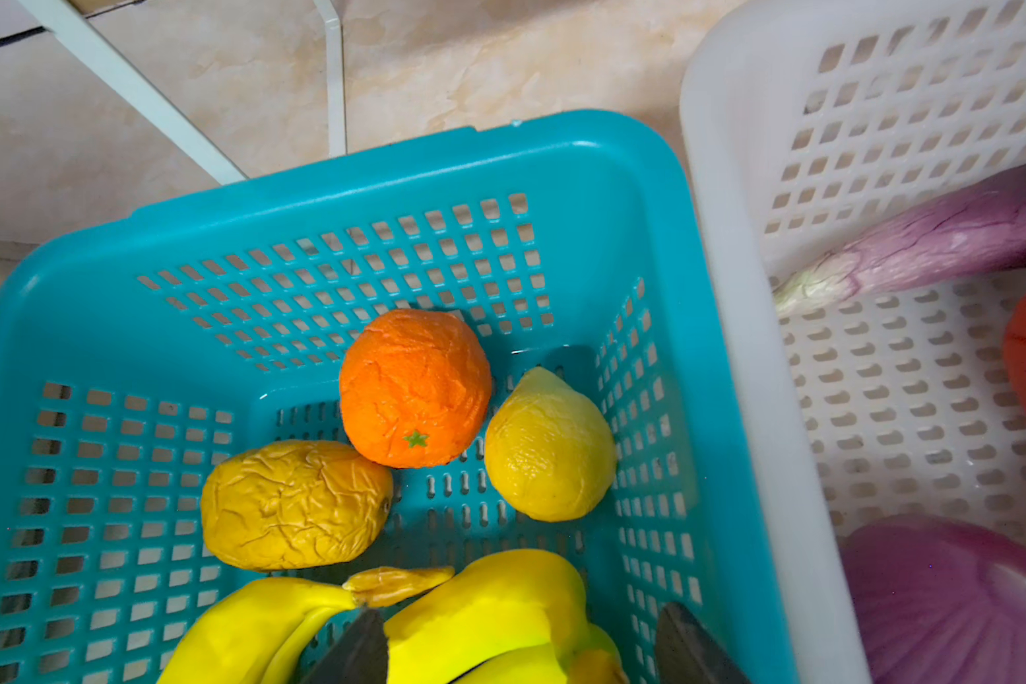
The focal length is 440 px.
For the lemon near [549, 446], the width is 5.2 cm.
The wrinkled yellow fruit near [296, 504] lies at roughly 18.7 cm from the camera.
